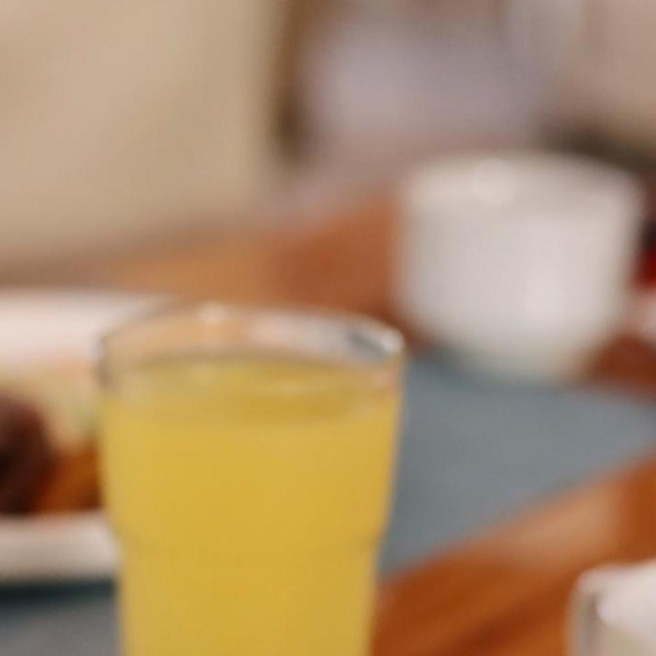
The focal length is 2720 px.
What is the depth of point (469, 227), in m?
1.066
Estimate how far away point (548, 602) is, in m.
0.840
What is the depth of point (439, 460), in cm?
98.2
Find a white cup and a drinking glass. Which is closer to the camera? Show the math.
White cup: at (516, 258), depth ≈ 106.5 cm
Drinking glass: at (246, 524), depth ≈ 70.4 cm
Compare the depths: 70.4 < 106.5
Closer: drinking glass
